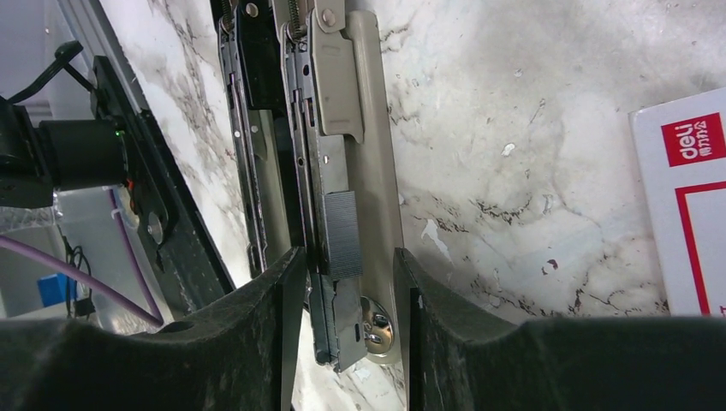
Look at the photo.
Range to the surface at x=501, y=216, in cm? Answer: approximately 12.8 centimetres
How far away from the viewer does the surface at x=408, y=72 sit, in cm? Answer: approximately 14.1 centimetres
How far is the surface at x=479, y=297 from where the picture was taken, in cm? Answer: approximately 14.0 centimetres
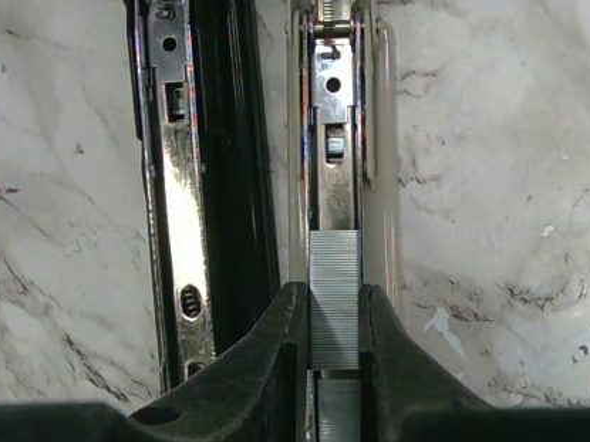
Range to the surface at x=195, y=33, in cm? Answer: approximately 16.9 centimetres
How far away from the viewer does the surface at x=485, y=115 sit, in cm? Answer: approximately 18.4 centimetres
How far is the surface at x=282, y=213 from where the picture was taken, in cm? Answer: approximately 19.9 centimetres
